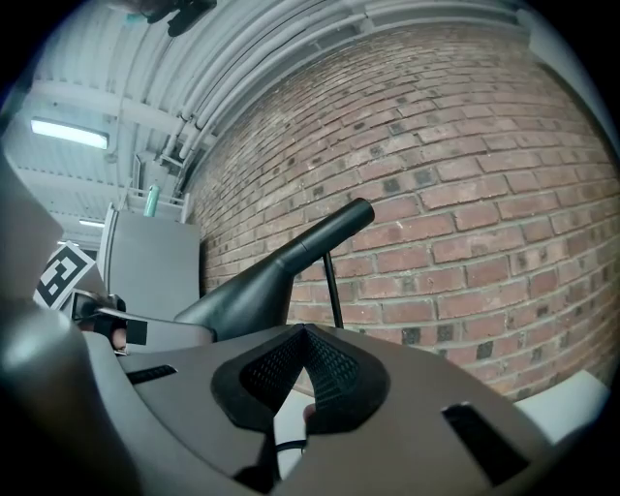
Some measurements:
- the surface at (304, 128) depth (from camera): 481 mm
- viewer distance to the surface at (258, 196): 577 mm
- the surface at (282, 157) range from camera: 525 mm
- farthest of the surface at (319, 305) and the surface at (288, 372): The surface at (319, 305)
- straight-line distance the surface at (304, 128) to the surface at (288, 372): 691 mm
